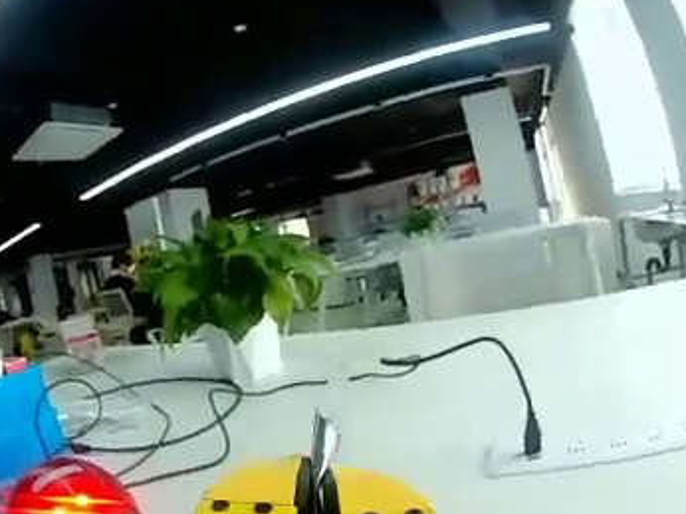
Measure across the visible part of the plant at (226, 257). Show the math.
True span ≈ 20.5 cm
Edges: (209, 220), (257, 324)
Apparent span = √((257 - 209)² + (324 - 220)²) = 115 px
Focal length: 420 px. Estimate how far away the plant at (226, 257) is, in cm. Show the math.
Depth = focal length × true span / apparent span = 420 × 20.5 / 115 = 74.9 cm
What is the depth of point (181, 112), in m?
3.809
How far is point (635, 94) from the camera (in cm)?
217.5
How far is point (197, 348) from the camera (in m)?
1.166
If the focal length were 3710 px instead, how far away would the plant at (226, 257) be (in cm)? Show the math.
Depth = focal length × true span / apparent span = 3710 × 20.5 / 115 = 661.3 cm
